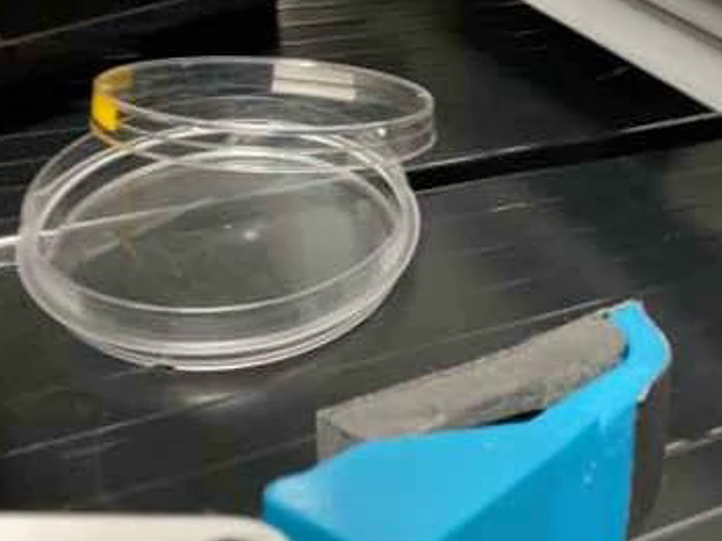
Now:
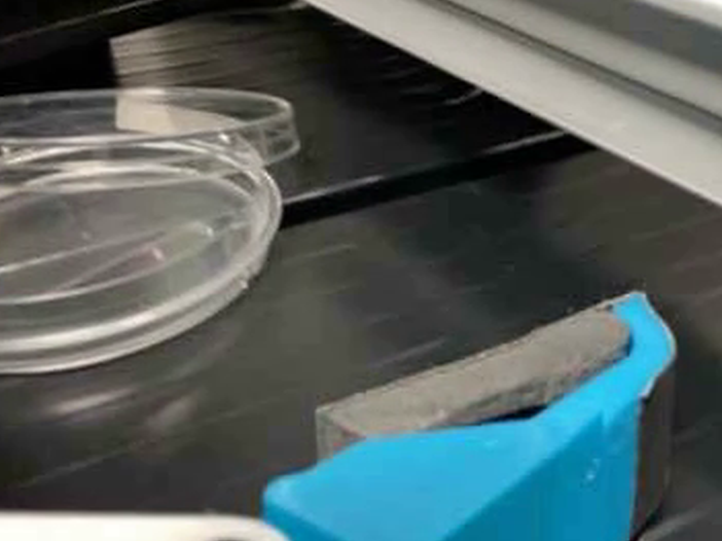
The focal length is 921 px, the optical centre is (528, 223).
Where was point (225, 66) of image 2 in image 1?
[384, 25]
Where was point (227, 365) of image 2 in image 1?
[415, 290]
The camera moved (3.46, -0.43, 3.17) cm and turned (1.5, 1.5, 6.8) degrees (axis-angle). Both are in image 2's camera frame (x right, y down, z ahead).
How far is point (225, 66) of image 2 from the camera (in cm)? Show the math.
Match in image 1: (384, 25)
Lens distortion: small
Without the rotation = (384, 25) rotated by (-1.5, -1.5, -6.8) degrees = (339, 69)
Shift in x = 339 - 225 = 114 px
Pixels from centre = 339 - 528 = -189 px
Depth = (focal length * move right - pixels from centre * move ahead) / shift = (921 * 3.46 - (-189) * 3.17) / 114 = (3186.66 - (-599.13)) / 114 = 3785.79 / 114 = 33.2 cm
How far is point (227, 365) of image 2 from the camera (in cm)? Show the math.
Match in image 1: (415, 290)
Lens distortion: small
Without the rotation = (415, 290) rotated by (-1.5, -1.5, -6.8) degrees = (400, 329)
Shift in x = 400 - 227 = 173 px
Pixels from centre = 400 - 528 = -128 px
Depth = (focal length * move right - pixels from centre * move ahead) / shift = (921 * 3.46 - (-128) * 3.17) / 173 = (3186.66 - (-405.76)) / 173 = 3592.42 / 173 = 20.8 cm
